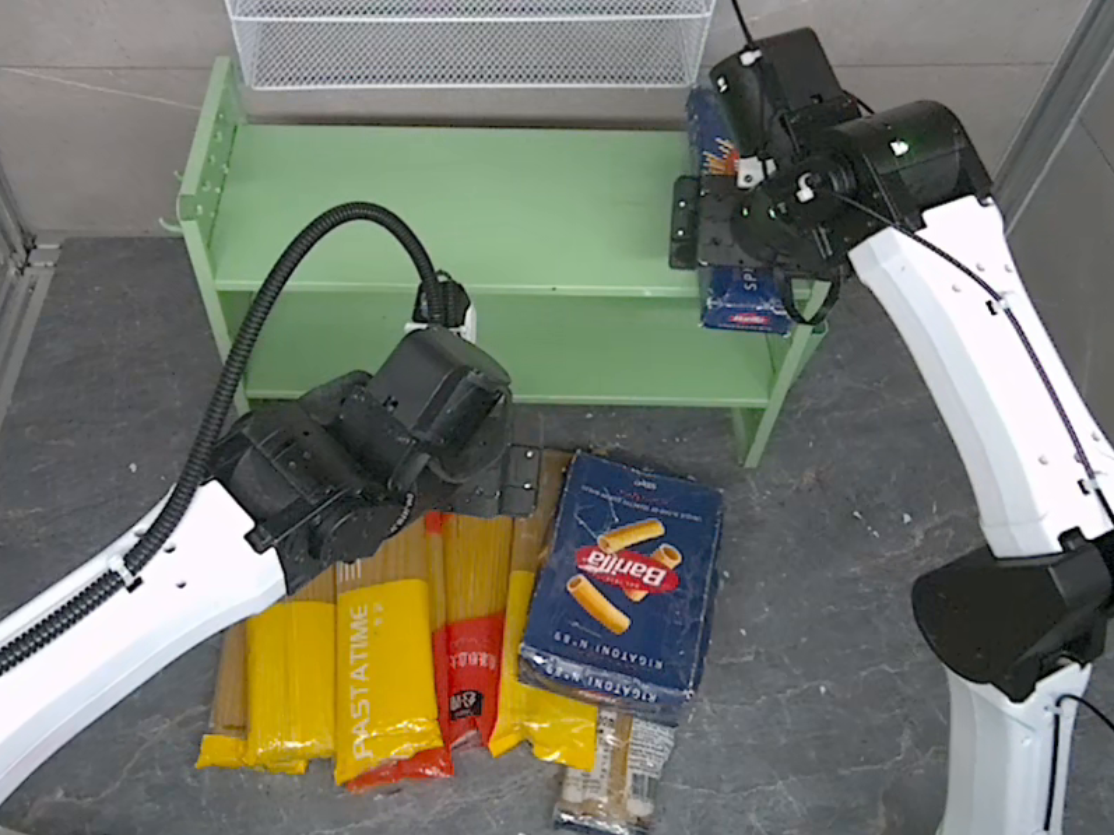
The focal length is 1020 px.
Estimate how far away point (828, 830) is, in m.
0.818
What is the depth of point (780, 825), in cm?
81.9
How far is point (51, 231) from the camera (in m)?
1.252
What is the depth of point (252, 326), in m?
0.513
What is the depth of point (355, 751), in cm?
80.2
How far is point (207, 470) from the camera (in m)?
0.495
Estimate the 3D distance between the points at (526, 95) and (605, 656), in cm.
59.6
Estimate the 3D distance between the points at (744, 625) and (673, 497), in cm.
13.6
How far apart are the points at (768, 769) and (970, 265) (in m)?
0.516
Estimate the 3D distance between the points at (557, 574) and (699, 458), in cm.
25.6
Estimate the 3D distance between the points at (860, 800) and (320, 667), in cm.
45.6
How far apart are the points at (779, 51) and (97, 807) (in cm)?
76.6
